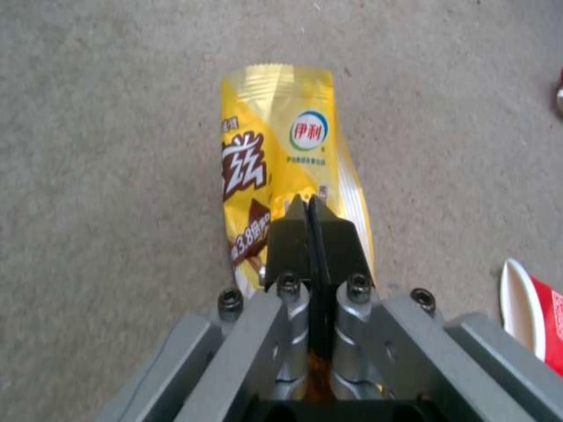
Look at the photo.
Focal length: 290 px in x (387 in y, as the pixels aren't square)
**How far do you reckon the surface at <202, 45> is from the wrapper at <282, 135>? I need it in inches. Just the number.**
4.1

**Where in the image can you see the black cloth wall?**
No black cloth wall visible.

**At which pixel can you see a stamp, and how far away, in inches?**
No stamp in this image.

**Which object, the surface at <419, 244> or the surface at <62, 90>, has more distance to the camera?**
surface at <419, 244>

